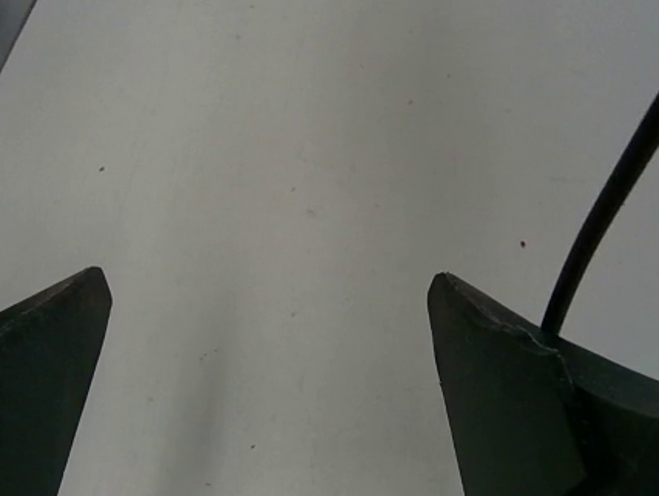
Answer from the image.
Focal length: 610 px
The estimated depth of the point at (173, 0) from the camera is 0.414 metres.
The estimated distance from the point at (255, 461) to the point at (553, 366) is 0.241 metres.
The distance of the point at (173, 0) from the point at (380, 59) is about 0.156 metres.
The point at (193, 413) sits 0.304 metres from the camera.
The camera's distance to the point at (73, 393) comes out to 0.126 metres.
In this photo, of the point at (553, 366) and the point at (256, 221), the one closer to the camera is the point at (553, 366).
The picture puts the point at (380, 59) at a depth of 0.448 metres.
